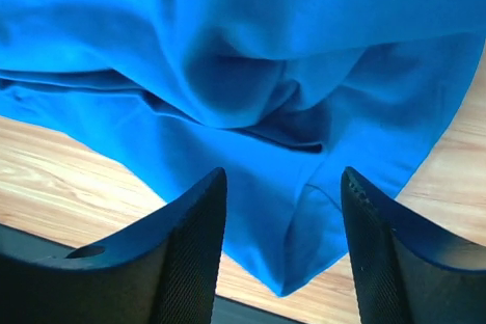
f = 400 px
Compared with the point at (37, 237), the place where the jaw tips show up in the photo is higher.
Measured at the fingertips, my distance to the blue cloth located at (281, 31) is 5 cm.
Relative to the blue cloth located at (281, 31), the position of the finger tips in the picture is lower.
